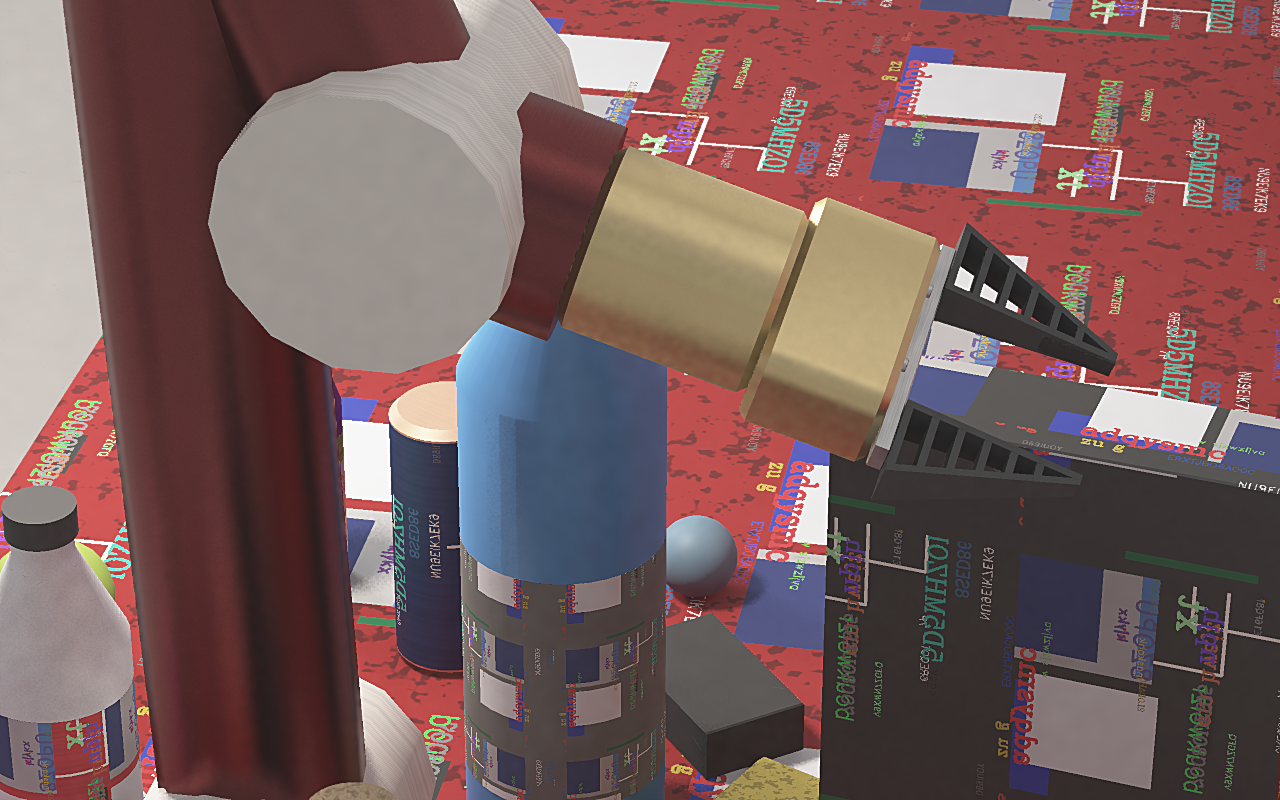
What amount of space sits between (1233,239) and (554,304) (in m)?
0.95

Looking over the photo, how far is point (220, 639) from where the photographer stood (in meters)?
1.40

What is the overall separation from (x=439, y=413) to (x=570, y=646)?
189 mm

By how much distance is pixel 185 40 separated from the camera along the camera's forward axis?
4.219 feet

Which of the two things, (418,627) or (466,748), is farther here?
(418,627)

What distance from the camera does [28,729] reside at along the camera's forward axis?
5.046 feet

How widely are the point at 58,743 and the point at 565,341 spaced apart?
26.4 cm

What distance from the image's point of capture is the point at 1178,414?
143.2 centimetres

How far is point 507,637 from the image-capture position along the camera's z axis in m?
1.59

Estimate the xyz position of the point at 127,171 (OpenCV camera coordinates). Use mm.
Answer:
(-178, -79, 1314)

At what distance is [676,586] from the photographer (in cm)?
183.4

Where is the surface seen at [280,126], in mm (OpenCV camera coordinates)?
(-121, -92, 1268)

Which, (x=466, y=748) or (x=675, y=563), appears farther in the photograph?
(x=675, y=563)

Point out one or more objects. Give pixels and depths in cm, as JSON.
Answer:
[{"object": "box", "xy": [725, 701], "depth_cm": 172.4}]

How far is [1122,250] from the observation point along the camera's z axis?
85.36 inches

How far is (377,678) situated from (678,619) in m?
0.15

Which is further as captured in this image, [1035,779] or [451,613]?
[451,613]

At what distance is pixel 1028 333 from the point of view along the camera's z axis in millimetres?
1342
